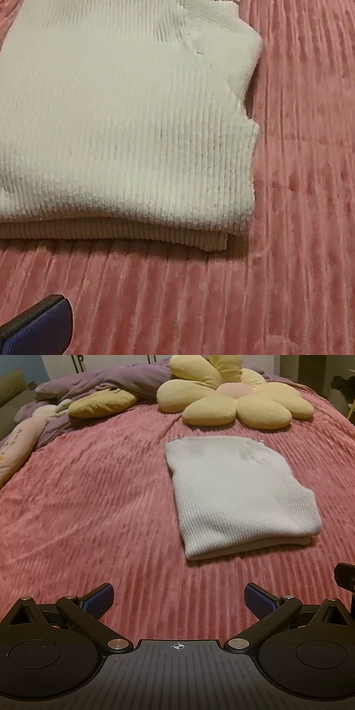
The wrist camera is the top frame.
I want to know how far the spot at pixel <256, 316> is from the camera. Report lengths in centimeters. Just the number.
25.9

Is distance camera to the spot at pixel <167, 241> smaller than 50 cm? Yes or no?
yes

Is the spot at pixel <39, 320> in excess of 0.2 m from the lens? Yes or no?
no

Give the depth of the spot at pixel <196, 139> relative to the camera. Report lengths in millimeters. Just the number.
290

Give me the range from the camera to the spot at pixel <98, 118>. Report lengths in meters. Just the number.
0.306

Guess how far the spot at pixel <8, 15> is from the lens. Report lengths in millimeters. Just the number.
480

